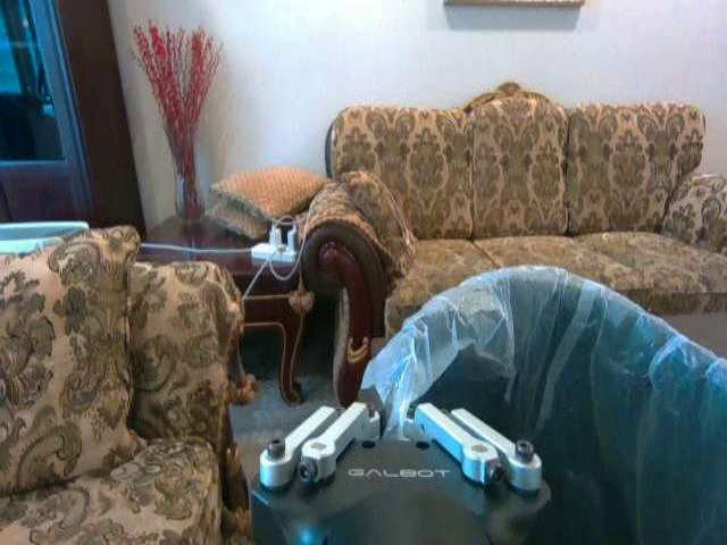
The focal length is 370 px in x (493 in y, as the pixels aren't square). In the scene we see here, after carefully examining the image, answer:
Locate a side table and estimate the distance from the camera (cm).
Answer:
(256, 274), 139.3 cm

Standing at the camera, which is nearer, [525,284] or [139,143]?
[525,284]

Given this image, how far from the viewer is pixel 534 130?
74.55 inches

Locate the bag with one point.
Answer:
(567, 376)

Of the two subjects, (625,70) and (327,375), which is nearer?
(327,375)

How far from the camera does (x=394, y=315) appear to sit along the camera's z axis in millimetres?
1366

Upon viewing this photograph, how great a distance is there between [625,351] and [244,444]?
4.564ft

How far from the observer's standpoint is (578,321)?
25.3 cm

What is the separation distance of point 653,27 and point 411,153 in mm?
1538

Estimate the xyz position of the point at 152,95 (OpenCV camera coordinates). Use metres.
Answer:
(-1.176, -0.723, 1.976)

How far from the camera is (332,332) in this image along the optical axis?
1.514m

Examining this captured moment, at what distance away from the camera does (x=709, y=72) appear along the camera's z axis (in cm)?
214.8

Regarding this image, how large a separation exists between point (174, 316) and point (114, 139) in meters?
1.458

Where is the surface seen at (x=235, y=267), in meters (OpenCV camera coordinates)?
(-0.523, -0.019, 1.430)

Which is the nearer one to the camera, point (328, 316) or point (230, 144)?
point (328, 316)

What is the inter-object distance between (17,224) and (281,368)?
1.207m

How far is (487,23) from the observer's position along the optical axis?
2.022 metres

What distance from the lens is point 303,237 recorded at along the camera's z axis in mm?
1329

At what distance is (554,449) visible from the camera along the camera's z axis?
26.7 centimetres
